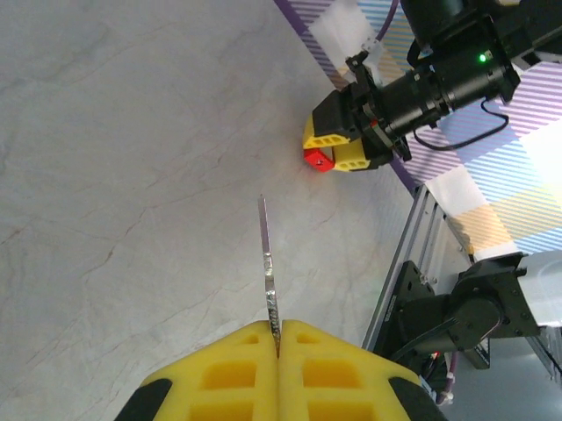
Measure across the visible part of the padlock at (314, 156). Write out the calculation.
Physical size ≈ 4.0 cm
Edge pixels: (306, 149), (330, 170)
Apparent size = √((330 - 306)² + (170 - 149)²) = 32 px
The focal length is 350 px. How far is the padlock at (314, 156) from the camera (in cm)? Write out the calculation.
Distance = focal length × physical size / apparent size = 350 × 4.0 / 32 = 43.8 cm
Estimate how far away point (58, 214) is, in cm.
22.2
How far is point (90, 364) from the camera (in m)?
0.203
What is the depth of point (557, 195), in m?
0.550
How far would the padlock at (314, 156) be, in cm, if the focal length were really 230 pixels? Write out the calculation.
Distance = focal length × physical size / apparent size = 230 × 4.0 / 32 = 28.8 cm
